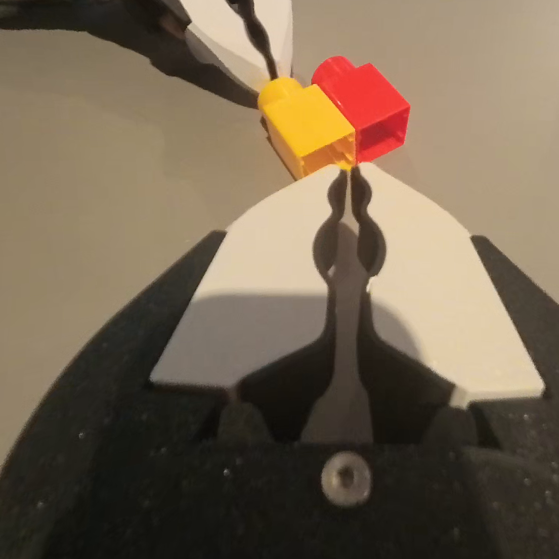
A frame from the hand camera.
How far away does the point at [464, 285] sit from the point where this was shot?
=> About 0.079 m
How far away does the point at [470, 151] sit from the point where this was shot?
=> About 0.202 m
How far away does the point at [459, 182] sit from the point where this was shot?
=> About 0.196 m
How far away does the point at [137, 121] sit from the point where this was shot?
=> About 0.245 m
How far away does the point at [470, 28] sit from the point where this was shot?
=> About 0.233 m
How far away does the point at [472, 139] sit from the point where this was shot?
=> About 0.204 m
